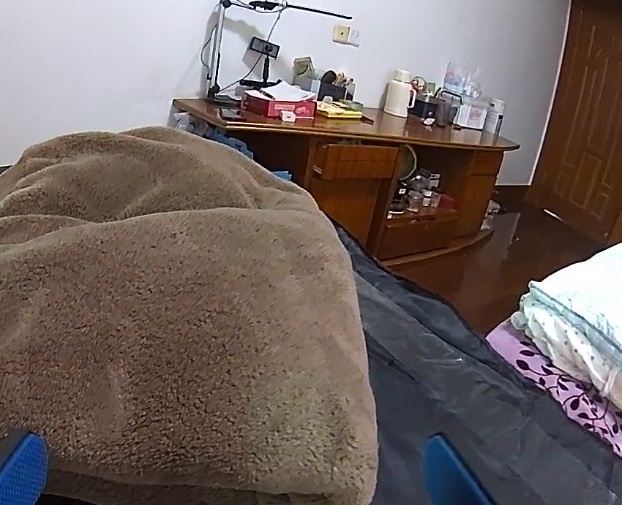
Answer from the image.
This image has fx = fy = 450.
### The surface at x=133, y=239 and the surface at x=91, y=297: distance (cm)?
4.6 cm

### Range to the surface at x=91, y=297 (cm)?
16.3 cm

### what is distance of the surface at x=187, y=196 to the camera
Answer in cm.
28.9 cm

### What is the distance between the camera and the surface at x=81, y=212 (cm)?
25.1 cm

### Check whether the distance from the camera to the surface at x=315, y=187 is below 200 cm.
yes

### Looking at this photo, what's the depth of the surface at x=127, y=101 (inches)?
63.0 in

